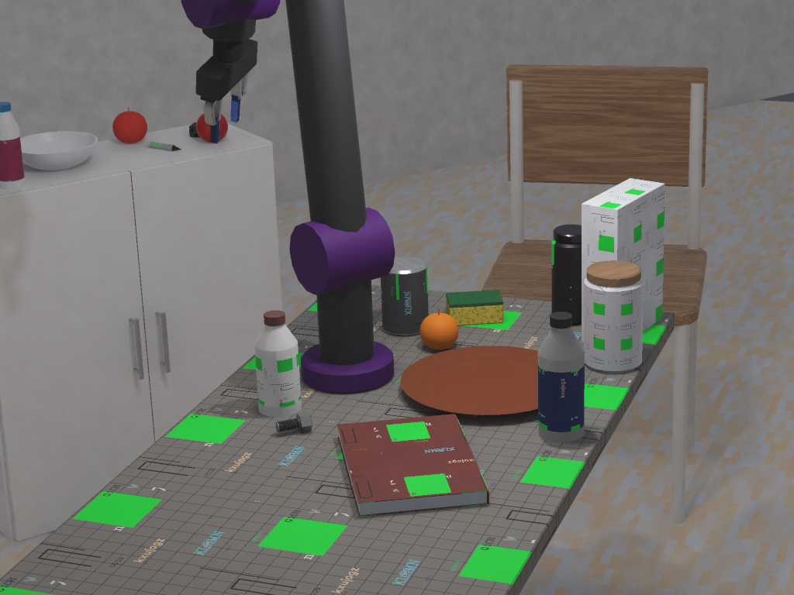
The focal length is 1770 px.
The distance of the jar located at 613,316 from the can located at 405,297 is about 0.35 m.
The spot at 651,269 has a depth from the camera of 2.75 m.
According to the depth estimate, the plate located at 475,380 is 2.59 m from the camera.
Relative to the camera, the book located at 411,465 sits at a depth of 2.30 m.
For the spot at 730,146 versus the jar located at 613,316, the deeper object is the spot at 730,146.
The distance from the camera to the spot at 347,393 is 2.57 m.
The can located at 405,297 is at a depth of 2.75 m.
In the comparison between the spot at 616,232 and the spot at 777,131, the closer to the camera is the spot at 616,232.
